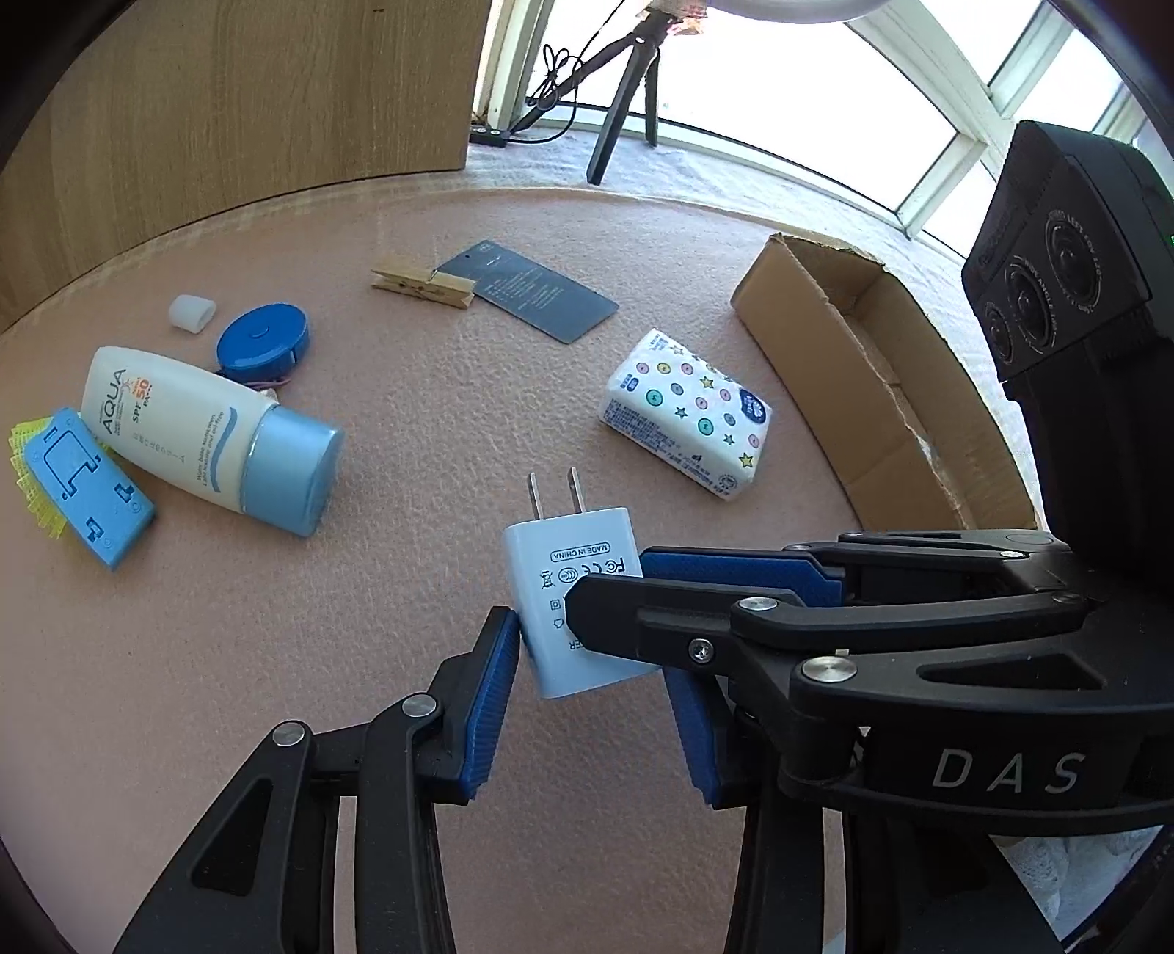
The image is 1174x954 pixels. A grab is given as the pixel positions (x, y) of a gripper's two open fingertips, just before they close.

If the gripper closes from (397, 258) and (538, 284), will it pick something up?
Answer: No

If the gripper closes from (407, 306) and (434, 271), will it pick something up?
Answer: Yes

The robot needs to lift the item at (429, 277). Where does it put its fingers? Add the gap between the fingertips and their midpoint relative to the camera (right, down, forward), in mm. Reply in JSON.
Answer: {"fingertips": [[360, 277], [485, 306]], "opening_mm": 78, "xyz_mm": [-92, -114, 214]}

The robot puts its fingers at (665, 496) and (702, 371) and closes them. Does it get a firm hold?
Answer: Yes

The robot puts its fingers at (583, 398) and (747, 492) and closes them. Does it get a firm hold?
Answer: Yes

